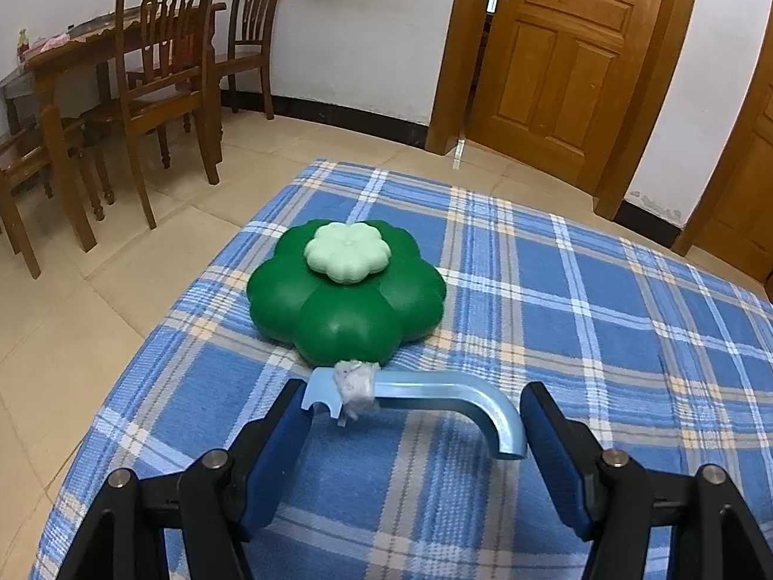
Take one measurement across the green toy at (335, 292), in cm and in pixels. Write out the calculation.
Real size: about 9.4 cm
Edge pixels: (247, 292), (445, 292)
Size in pixels = 445 - 247 = 198 px
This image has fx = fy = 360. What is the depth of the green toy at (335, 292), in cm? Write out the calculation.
Depth = focal length * real size / size in pixels = 360 * 9.4 / 198 = 17.1 cm
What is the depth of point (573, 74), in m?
1.432
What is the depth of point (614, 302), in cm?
22.1
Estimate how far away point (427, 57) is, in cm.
143.2
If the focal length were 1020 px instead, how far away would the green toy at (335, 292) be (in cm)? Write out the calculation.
Depth = focal length * real size / size in pixels = 1020 * 9.4 / 198 = 48.4 cm
